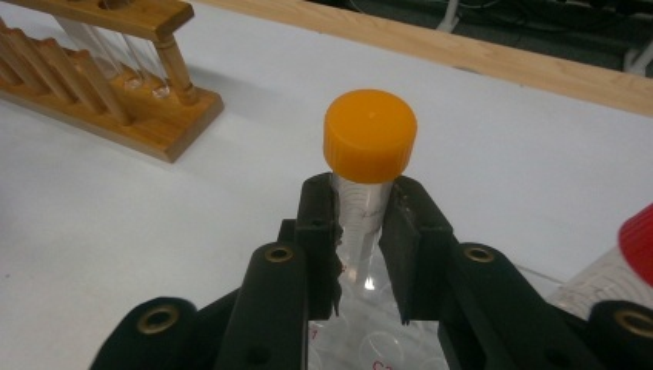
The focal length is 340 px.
1. How wide should I open the fingers to get around the orange cap?
0.6 in
